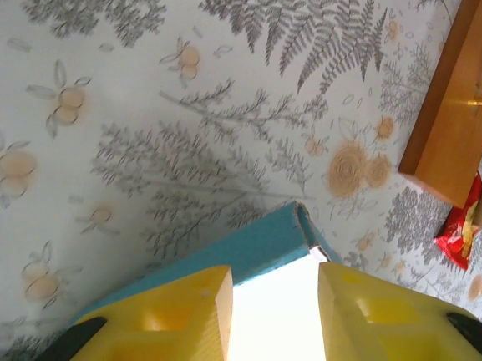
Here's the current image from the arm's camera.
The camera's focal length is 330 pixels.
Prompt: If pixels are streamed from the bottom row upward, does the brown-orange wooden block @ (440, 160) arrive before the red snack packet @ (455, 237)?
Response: no

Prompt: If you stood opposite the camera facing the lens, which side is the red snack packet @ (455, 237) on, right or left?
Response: left

